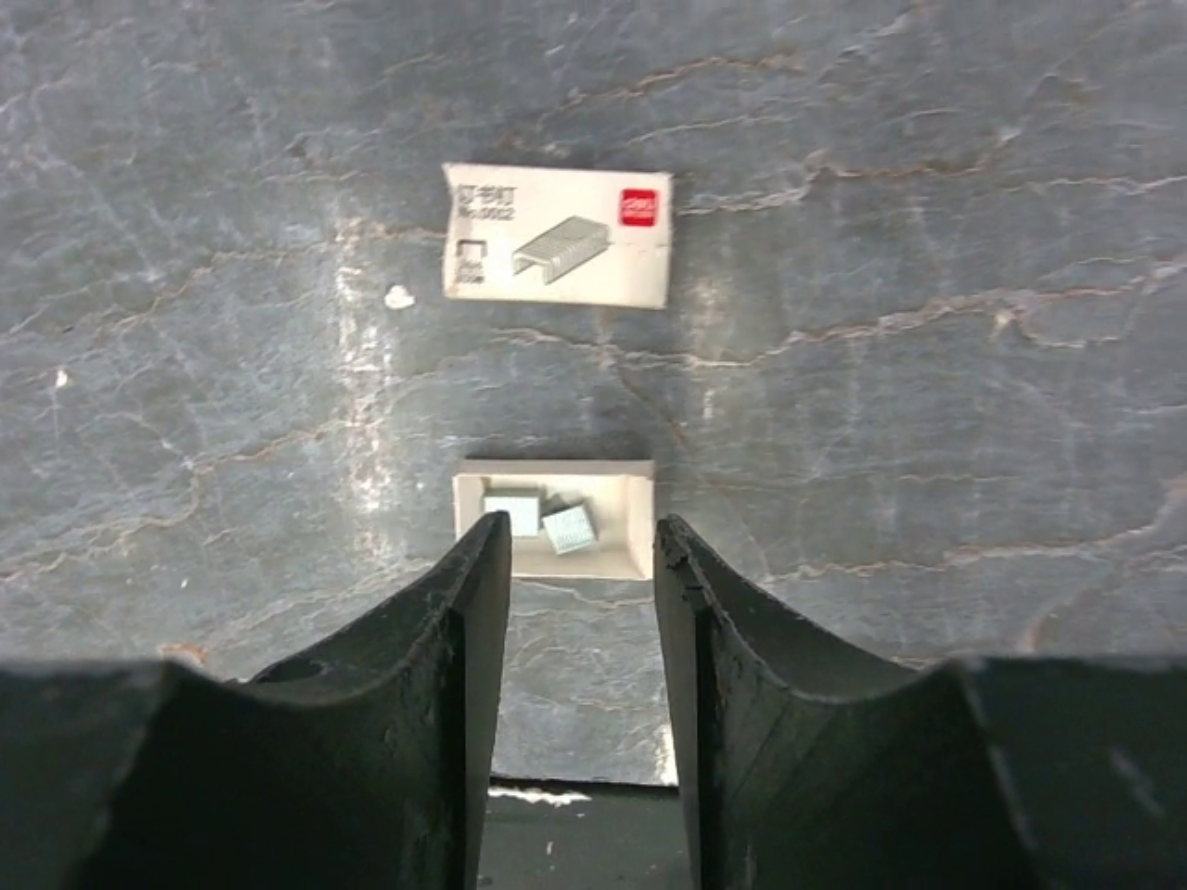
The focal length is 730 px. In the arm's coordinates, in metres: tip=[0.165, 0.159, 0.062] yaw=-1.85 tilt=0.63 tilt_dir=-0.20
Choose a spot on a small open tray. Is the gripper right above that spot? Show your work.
Small open tray: pixel (553, 520)
Spot straight below the gripper: (591, 463)
Gap right in the picture ≈ -0.011 m
Gap up in the picture ≈ -0.016 m
Picture right, in the arm's axes = (cos(yaw), sin(yaw)) = (cos(-1.85), sin(-1.85)) = (-0.276, -0.961)
Picture up, in the arm's axes = (-sin(yaw), cos(yaw)) = (0.961, -0.276)
Move = gap right * picture right + gap up * picture up = -0.011 * (-0.276, -0.961) + (-0.016) * (0.961, -0.276) = (-0.012, 0.015) m
Target = tip + move = (0.165, 0.159) + (-0.012, 0.015) = (0.153, 0.174) m
Length of the move = sqrt((-0.012)^2 + 0.015^2) = 0.019 m
Lined up (within 0.02 m)? 0.019 < 0.02, so yes
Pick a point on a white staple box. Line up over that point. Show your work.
White staple box: pixel (557, 234)
Spot straight below the gripper: (591, 463)
Gap right in the picture ≈ -0.008 m
Gap up in the picture ≈ 0.060 m
Picture right, in the arm's axes = (cos(yaw), sin(yaw)) = (cos(-1.85), sin(-1.85)) = (-0.276, -0.961)
Picture up, in the arm's axes = (-sin(yaw), cos(yaw)) = (0.961, -0.276)
Move = gap right * picture right + gap up * picture up = -0.008 * (-0.276, -0.961) + 0.060 * (0.961, -0.276) = (0.060, -0.009) m
Target = tip + move = (0.165, 0.159) + (0.060, -0.009) = (0.225, 0.150) m
Length of the move = sqrt(0.060^2 + (-0.009)^2) = 0.061 m
Already lined up (within 0.02 m)? 0.061 >= 0.02, so no
